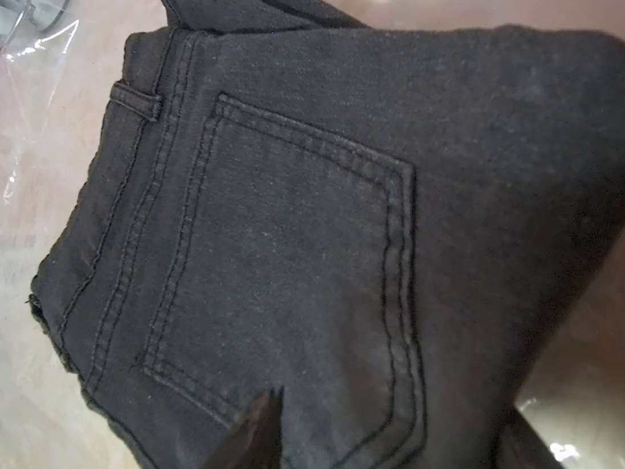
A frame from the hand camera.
Estimate the distance between the camera and the point at column 141, row 158. Give it in cm. Number only.
21.4

Which one is less deep in the scene, the point at column 268, row 288 or the point at column 369, row 277?
point at column 369, row 277

Depth comparison between the point at column 76, row 399 and the point at column 378, row 398: which is farther?
point at column 76, row 399

How far away from the viewer does the back-pocket denim @ column 355, row 219 sit? Give it in cm. Number only.
12.3

I'd like to know the distance between the back-pocket denim @ column 355, row 219 and the point at column 141, row 158. Give it in cm. Number only.
14.1

Using depth, how far is the point at column 76, row 399 from the point at column 400, row 241? Give it in cm. Number only.
29.8

Does the point at column 389, row 388 lie beyond 5 centimeters of the camera? Return a boolean.
True

Guess how far the point at column 400, row 241 is from the lens. Give it in cm. Number only.
11.1

